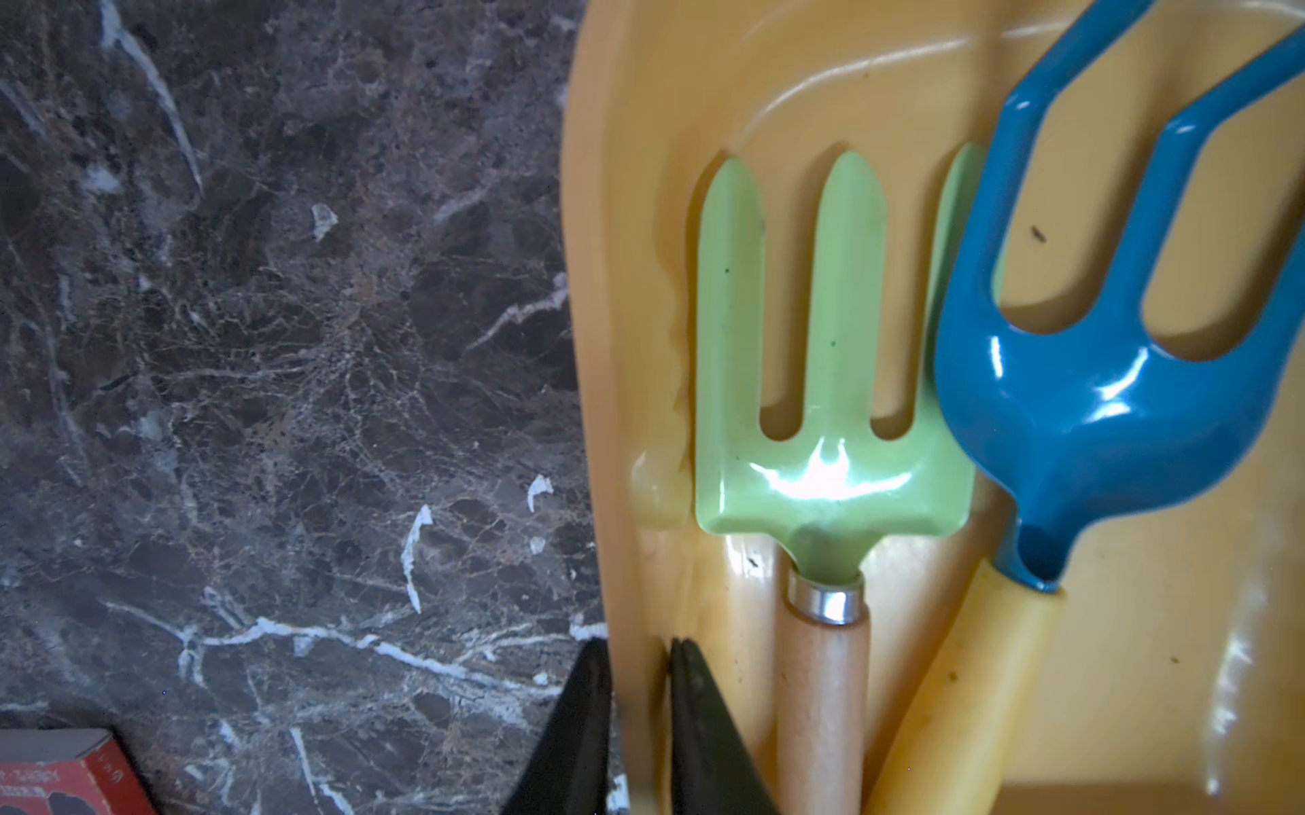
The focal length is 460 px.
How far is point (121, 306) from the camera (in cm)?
16.0
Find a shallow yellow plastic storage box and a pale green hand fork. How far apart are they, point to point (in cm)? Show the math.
Shallow yellow plastic storage box: at (1166, 717), depth ~ 12.5 cm
Pale green hand fork: at (831, 487), depth ~ 12.0 cm
Offset in the image plane ~ 11.2 cm
Depth offset = 12.5 - 12.0 = 0.5 cm
Straight-line distance = sqrt(offset in the image plane**2 + depth offset**2) = sqrt(11.2**2 + 0.5**2) = 11.2 cm
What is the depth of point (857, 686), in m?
0.123
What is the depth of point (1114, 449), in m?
0.104
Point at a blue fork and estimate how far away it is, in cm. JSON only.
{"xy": [1108, 428], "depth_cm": 10.4}
